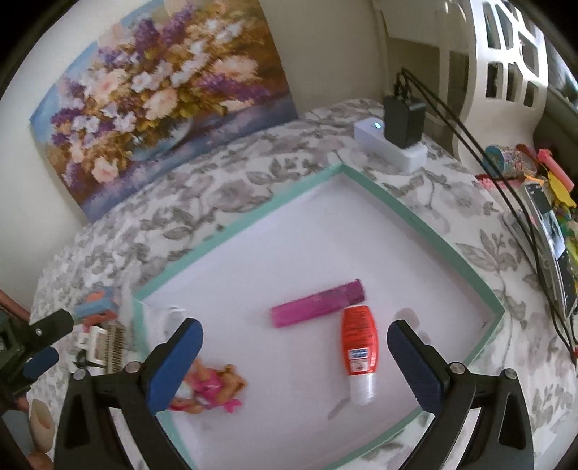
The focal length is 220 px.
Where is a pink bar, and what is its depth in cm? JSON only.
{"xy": [318, 304], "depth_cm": 17.8}
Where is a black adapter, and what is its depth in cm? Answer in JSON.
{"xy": [401, 119], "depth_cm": 20.6}
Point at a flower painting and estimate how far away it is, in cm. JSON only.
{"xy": [163, 98], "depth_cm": 28.9}
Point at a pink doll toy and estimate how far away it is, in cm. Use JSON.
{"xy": [210, 391], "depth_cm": 14.1}
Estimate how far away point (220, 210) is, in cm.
28.5
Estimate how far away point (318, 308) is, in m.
0.176
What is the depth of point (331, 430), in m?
0.130
